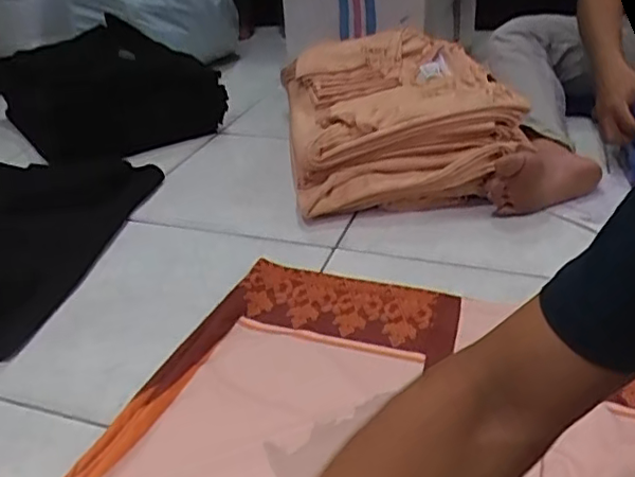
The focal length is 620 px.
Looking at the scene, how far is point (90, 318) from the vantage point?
824 millimetres

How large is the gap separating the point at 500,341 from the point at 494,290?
478 millimetres

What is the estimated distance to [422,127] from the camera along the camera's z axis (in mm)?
942

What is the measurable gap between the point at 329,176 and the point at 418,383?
630 mm

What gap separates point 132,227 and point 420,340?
517 mm

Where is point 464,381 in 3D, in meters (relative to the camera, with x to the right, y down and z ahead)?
(0.084, 0.081, 0.354)

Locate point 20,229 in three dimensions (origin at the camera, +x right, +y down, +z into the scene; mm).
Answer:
(-538, -16, 1122)

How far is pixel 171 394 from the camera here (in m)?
0.674

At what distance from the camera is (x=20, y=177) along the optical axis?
116.0 centimetres

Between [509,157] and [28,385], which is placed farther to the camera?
[509,157]

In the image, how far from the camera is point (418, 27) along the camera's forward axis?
1.518 metres

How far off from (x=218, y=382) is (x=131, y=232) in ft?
1.256

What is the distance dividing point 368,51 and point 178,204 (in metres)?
0.548

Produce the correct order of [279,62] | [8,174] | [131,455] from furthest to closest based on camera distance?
[279,62], [8,174], [131,455]

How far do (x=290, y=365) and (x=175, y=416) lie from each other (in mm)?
146

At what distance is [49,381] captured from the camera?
0.726 metres

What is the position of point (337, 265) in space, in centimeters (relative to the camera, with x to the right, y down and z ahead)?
(2.8, 3.9, 90.3)

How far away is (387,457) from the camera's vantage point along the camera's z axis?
0.346 m

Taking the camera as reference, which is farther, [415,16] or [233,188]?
[415,16]

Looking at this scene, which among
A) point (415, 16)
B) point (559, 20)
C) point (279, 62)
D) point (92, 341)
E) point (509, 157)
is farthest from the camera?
point (279, 62)

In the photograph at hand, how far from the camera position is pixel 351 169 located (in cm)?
95.9

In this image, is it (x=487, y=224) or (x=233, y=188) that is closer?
(x=487, y=224)

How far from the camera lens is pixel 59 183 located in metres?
1.196
